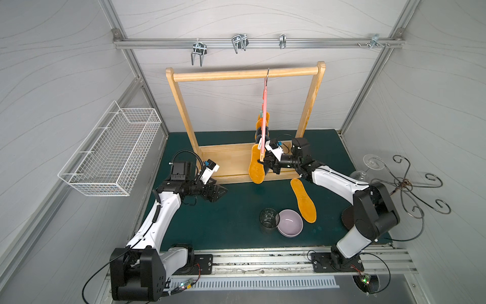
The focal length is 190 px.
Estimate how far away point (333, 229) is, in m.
0.845
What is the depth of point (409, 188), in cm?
62.5
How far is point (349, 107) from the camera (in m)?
1.141
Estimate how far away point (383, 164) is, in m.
0.675
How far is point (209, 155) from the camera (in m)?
1.093
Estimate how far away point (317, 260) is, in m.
0.757
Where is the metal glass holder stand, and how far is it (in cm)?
(406, 186), 63.3 cm
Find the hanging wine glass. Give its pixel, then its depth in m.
(373, 162), 0.680 m
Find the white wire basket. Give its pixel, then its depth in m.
(127, 136), 0.776 m
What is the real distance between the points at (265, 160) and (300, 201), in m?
0.320
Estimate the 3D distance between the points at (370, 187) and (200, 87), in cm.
90.5
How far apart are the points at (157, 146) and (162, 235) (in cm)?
83.6
